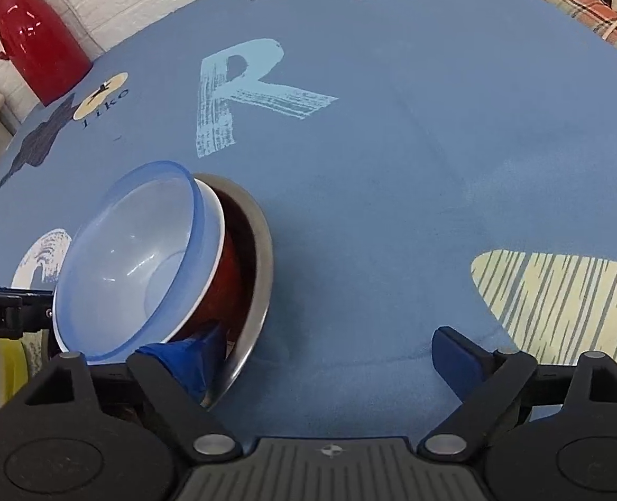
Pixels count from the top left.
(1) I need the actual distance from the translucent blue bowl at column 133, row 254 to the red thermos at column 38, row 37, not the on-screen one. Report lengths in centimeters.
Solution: 69.8 cm
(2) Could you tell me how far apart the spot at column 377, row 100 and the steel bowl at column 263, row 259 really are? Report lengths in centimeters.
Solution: 17.4 cm
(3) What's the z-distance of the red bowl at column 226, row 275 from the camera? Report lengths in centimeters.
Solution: 13.6 cm
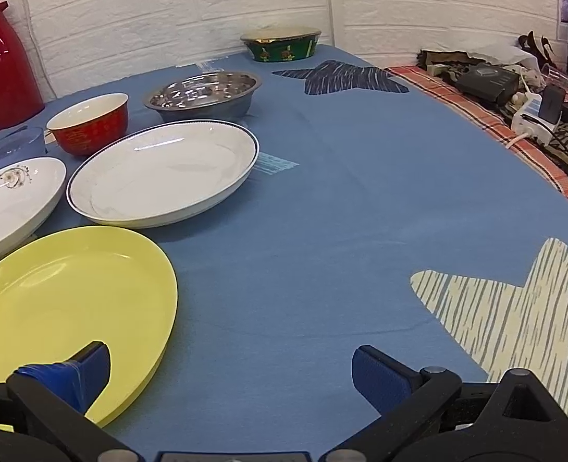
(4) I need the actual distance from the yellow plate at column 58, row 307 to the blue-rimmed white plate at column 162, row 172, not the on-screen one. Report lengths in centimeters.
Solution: 17.6 cm
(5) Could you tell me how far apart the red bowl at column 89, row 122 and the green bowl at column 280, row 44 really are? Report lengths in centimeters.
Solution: 43.4 cm
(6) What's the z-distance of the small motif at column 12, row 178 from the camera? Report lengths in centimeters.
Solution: 37.3 cm
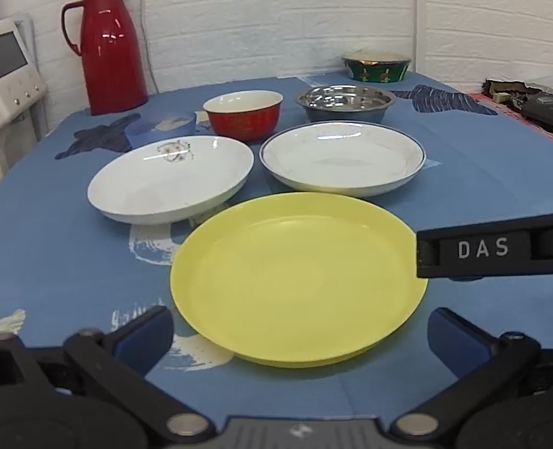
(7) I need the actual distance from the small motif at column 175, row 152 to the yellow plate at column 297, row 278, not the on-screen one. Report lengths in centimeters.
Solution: 26.5 cm
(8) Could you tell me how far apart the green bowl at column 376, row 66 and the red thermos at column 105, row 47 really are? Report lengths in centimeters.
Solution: 57.9 cm
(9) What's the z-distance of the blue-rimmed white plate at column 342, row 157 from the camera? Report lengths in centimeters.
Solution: 44.9 cm
